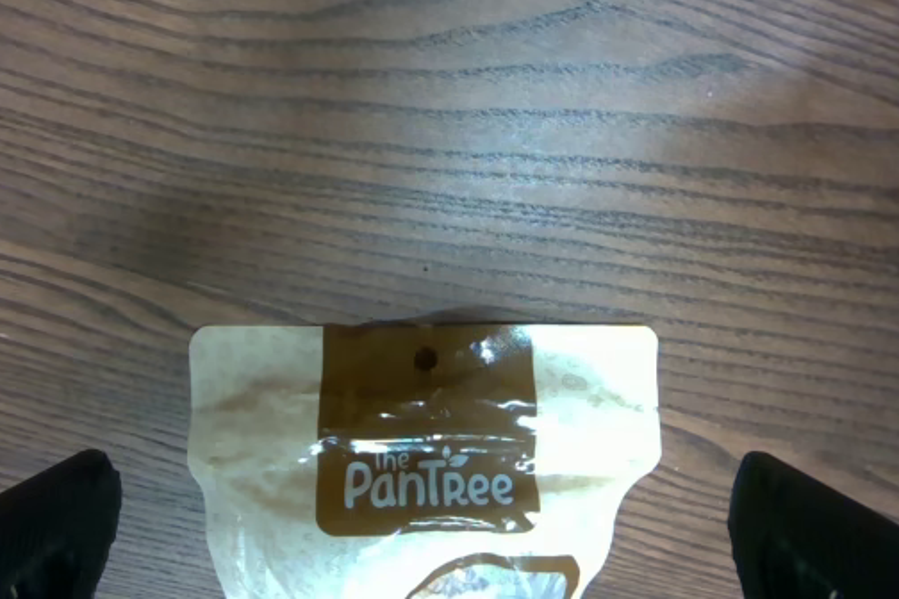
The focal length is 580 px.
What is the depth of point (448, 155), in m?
0.18
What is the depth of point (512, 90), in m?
0.18
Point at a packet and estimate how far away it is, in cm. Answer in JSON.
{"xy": [425, 508], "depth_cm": 18.8}
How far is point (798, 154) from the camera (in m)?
0.19
